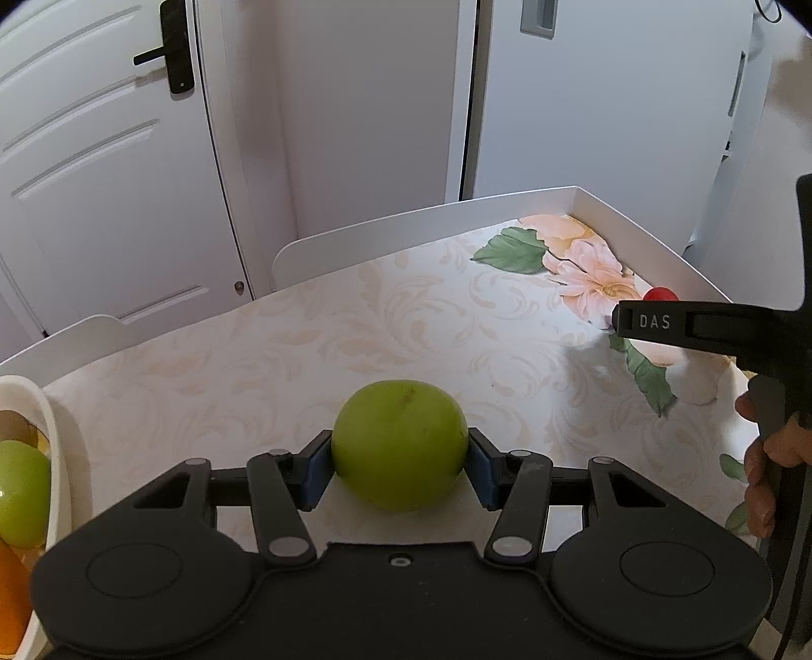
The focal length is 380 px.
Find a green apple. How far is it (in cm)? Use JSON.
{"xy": [399, 434], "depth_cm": 11.9}
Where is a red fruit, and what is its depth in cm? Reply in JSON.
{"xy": [661, 290], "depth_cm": 22.4}
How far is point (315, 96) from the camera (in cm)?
56.1
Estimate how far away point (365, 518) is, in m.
0.15
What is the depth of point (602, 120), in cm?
35.9
